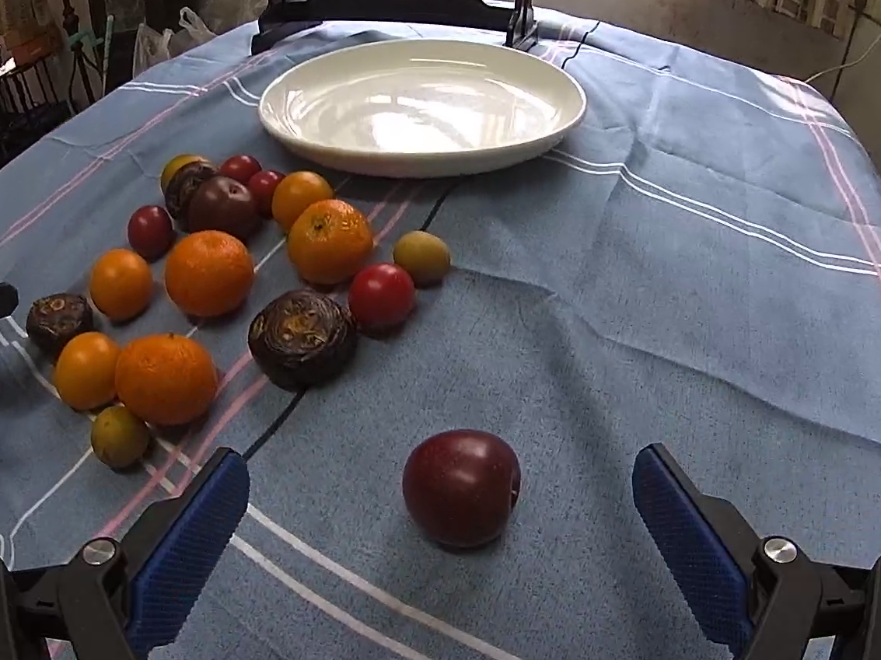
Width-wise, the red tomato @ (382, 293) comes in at 1.2 inches.
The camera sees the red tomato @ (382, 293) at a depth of 8.1 inches.
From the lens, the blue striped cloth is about 9.7 inches away.
